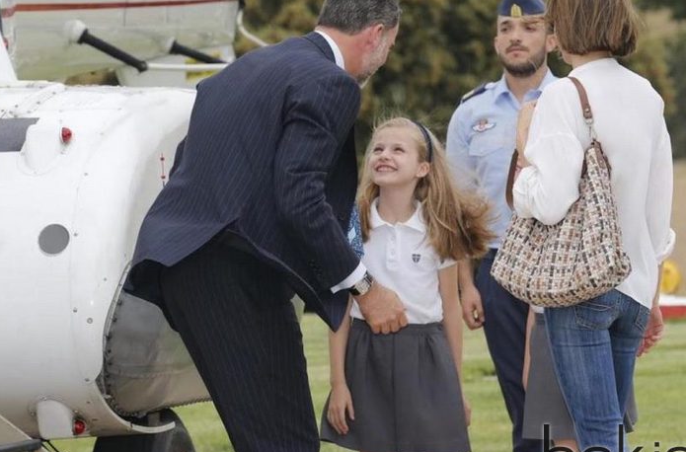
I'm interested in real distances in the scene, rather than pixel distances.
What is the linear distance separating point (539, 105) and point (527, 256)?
1.52 feet

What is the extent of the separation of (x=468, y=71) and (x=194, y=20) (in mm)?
47539

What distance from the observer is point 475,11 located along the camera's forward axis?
237 feet

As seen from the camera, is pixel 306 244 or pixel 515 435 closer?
pixel 306 244

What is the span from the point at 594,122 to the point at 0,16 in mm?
5874

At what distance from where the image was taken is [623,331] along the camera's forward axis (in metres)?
10.6

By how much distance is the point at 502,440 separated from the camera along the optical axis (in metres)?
20.9

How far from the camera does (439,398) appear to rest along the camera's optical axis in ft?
40.7

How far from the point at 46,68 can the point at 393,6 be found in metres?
8.72

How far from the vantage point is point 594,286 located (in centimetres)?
1004

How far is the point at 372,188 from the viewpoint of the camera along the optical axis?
42.7ft

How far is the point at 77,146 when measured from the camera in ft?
39.0

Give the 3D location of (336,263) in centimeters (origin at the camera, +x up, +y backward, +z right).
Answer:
(-12, -1069, -2)

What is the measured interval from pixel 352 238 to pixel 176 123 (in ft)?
2.76

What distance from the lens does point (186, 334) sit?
1100cm

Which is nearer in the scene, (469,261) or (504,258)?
(504,258)

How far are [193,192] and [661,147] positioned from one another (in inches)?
58.3

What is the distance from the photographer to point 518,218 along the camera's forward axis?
34.7 feet

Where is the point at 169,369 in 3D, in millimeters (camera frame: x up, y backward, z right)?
(-500, -11939, -605)

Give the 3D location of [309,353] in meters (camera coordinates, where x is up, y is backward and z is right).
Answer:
(-1.21, -32.51, -0.32)

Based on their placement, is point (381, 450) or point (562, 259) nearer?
point (562, 259)
